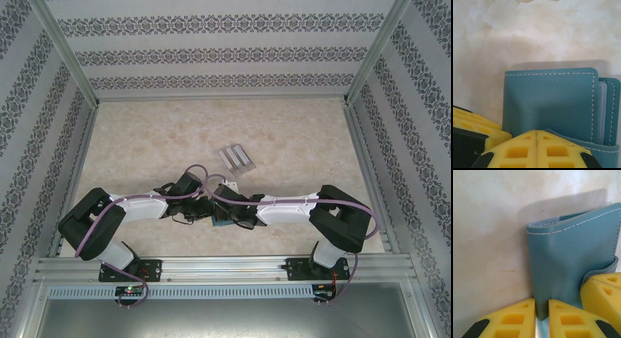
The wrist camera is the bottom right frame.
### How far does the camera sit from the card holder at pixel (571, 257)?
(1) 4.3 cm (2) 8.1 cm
(2) 8.1 cm

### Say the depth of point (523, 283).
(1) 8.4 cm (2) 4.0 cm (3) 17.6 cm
(1) 8.4 cm

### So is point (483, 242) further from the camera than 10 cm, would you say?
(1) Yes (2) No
(2) No

